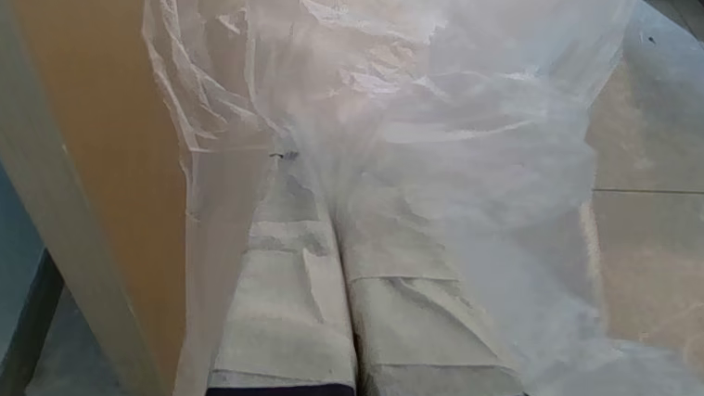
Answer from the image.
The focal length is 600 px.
How far from the camera would you say the brown door at (82, 44) is? Use a full sentence.
=> The estimated depth of the brown door at (82, 44) from the camera is 42.1 cm.
Which sits further from the lens, the point at (143, 275) or the point at (652, 33)? Use a full sentence.
=> Between the point at (143, 275) and the point at (652, 33), the one that lies farther from the camera is the point at (652, 33).
How far away from the viewer does the point at (606, 155) sit? Use a full sentence.
=> In camera coordinates, the point at (606, 155) has a depth of 113.7 cm.
